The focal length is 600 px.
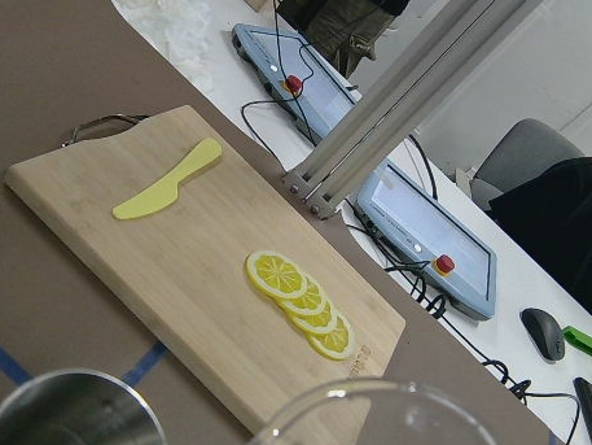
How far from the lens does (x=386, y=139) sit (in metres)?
0.612

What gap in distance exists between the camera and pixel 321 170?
65.1cm

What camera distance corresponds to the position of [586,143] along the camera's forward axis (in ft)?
7.667

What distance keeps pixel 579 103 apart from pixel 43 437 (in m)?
2.491

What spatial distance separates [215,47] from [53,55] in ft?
1.581

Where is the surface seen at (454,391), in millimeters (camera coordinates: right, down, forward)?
(168, 179, 634)

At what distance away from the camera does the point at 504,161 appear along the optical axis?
70.89 inches

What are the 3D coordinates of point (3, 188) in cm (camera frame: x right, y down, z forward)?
(-21.5, -2.5, 44.8)

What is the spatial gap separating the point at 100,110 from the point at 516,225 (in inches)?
46.54

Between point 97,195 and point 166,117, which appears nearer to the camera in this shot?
point 97,195

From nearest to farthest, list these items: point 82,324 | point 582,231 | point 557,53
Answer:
point 82,324 → point 582,231 → point 557,53

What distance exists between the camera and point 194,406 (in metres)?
0.428

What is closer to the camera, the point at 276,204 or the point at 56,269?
the point at 56,269

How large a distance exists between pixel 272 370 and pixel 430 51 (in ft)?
1.076

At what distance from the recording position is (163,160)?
1.809 feet

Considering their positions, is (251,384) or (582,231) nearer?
(251,384)

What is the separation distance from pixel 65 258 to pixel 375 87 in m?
0.333

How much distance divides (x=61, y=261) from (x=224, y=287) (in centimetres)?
12.7

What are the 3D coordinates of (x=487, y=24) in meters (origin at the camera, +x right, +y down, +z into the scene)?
(0.175, -0.181, 0.537)

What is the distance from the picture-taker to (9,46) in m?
0.554

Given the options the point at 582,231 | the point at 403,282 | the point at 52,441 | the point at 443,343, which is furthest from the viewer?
the point at 582,231

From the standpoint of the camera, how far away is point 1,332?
37.8 cm

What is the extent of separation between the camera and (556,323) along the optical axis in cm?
110.7
